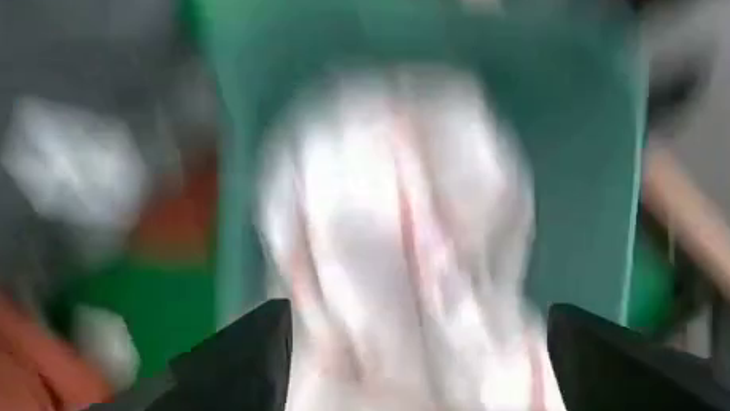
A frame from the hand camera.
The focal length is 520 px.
The distance from the camera to the surface at 10,220 is 9.5 inches.
The estimated depth of the surface at 597,104 from the camera is 9.5 inches.
In this image, the depth of the surface at 490,207 is roughly 10.2 inches.
The estimated depth of the surface at 100,257 from the camera is 12.5 inches.
The distance from the camera to the surface at 377,266 is 10.1 inches.
In this image, the depth of the surface at 67,405 is roughly 10.9 inches.
Measured from the camera, the surface at 320,128 is 10.6 inches away.
